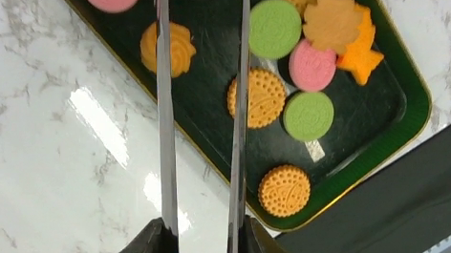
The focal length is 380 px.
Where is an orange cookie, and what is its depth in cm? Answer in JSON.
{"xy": [284, 191], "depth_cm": 33.7}
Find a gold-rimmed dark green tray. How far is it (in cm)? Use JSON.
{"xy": [379, 115], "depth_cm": 33.9}
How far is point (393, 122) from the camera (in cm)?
34.3
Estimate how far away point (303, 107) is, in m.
0.317
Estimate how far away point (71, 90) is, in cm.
29.6
